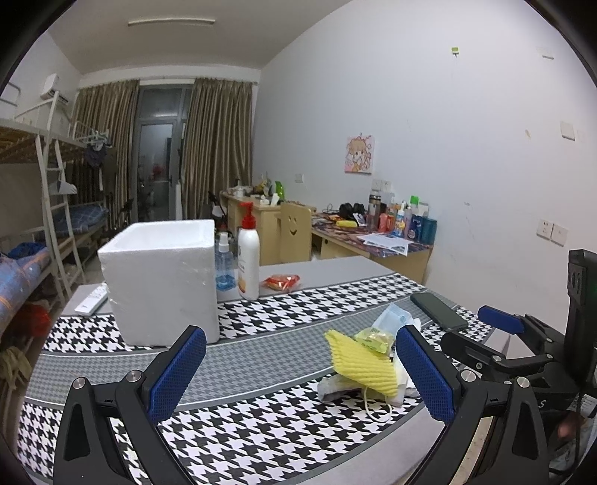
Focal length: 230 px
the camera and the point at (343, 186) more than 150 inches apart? No.
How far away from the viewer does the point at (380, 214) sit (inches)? 51.7
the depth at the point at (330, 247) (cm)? 115.1
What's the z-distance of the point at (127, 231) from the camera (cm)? 30.9
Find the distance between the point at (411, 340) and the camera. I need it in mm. 91
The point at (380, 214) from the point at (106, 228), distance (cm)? 368.1
